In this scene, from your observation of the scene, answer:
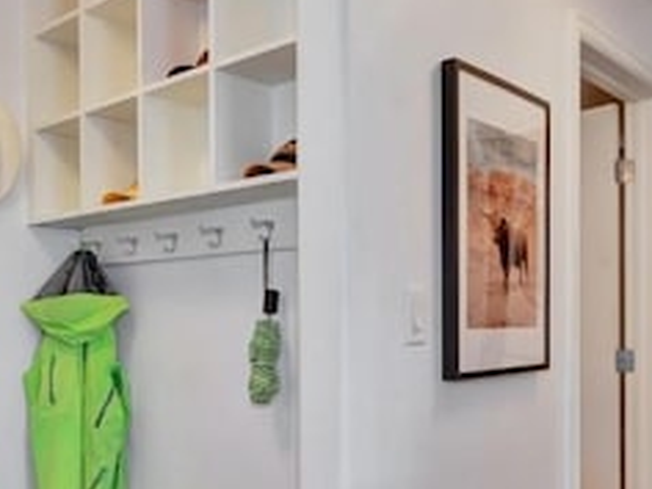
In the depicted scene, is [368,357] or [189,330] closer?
[368,357]

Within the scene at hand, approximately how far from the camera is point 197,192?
193 cm

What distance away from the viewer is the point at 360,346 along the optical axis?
1.50m

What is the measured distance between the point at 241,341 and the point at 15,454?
2.80ft

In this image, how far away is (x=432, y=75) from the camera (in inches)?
68.9

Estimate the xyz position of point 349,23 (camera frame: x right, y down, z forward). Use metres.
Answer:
(0.03, -0.40, 1.52)

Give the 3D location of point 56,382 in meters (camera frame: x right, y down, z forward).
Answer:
(-0.83, 0.42, 2.27)

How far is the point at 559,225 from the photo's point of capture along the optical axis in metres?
2.20

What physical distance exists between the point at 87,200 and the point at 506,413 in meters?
1.31

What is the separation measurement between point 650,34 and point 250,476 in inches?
80.7

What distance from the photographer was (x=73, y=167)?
8.25 ft

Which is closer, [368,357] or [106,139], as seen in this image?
[368,357]

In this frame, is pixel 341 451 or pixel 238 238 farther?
pixel 238 238

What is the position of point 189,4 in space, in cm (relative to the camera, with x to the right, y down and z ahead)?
(-40, -67, 227)

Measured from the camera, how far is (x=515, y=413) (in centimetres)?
199

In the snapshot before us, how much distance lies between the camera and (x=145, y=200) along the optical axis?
6.76 ft

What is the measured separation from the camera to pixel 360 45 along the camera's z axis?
1546 mm

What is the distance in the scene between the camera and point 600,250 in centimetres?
321

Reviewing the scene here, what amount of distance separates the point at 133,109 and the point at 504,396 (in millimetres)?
1285

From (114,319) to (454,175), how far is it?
116cm

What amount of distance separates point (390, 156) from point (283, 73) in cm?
51
